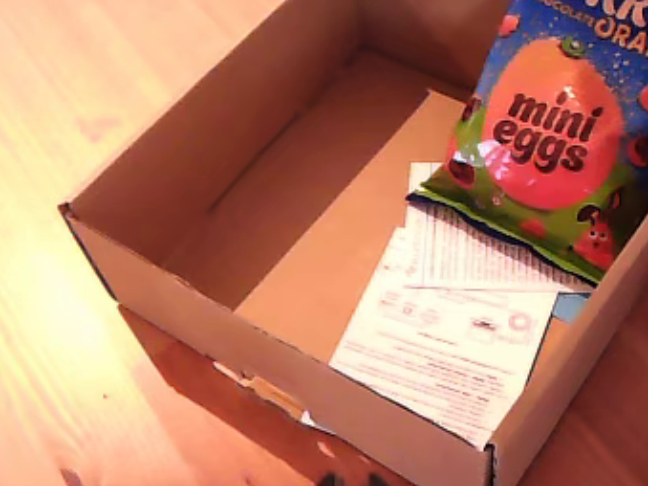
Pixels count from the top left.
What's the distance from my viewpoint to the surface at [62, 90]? Roughly 489 mm from the viewpoint.
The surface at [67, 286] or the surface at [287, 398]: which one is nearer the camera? The nearer one is the surface at [287, 398].
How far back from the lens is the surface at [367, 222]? It's roughly 410 mm from the lens.
